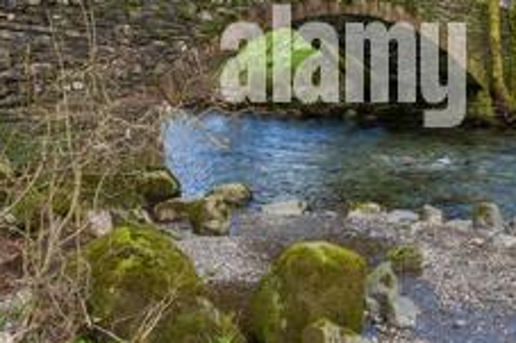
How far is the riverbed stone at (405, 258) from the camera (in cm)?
416.4
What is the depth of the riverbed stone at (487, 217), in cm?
544.5
